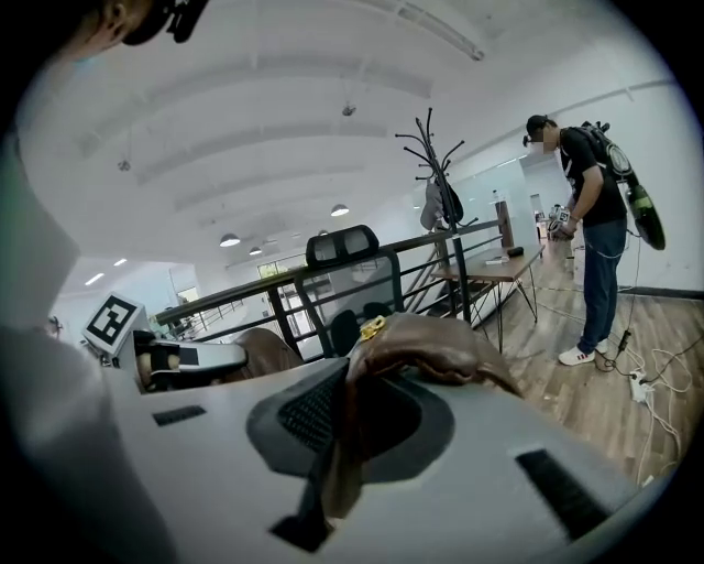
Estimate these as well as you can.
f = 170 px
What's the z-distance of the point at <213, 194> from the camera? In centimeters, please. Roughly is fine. 313
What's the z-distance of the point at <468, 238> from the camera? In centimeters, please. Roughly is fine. 161
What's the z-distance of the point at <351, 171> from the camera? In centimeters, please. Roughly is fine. 423
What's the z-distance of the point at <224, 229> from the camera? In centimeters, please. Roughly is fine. 378
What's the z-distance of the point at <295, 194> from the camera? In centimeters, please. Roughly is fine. 411
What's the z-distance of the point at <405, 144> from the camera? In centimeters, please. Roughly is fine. 299
